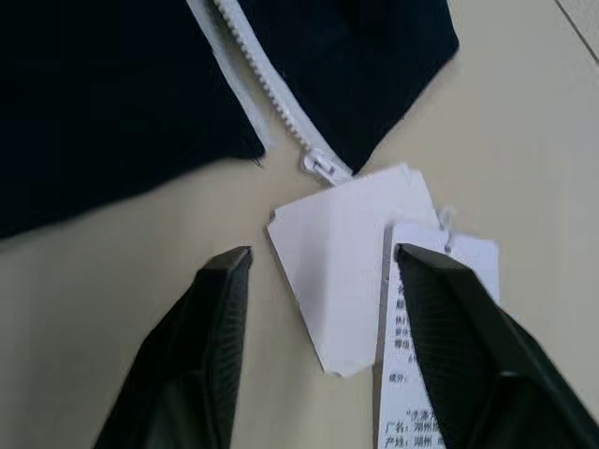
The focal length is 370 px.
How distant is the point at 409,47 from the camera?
0.167 metres

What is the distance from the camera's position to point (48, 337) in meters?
0.112

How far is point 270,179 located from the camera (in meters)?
0.150

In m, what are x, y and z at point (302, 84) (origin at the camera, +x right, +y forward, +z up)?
(0.003, 0.152, 0.058)

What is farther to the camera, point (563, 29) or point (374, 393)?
point (563, 29)

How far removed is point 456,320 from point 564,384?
19 mm

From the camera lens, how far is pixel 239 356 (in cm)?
7.8

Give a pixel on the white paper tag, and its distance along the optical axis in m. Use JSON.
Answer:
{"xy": [356, 272], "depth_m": 0.144}

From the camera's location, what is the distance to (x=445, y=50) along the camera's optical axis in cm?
17.6

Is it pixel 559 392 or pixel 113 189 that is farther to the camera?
pixel 113 189

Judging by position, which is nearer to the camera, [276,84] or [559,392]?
[559,392]

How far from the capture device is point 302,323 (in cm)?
13.7

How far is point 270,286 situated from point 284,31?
104mm

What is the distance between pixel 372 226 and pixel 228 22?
9.9 centimetres

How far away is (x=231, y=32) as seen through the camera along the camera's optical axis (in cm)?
14.9

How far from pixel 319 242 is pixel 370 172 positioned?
4.0cm

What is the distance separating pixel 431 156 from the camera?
17.3 cm

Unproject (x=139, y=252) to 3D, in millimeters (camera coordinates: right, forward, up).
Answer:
(-52, 123, -9)
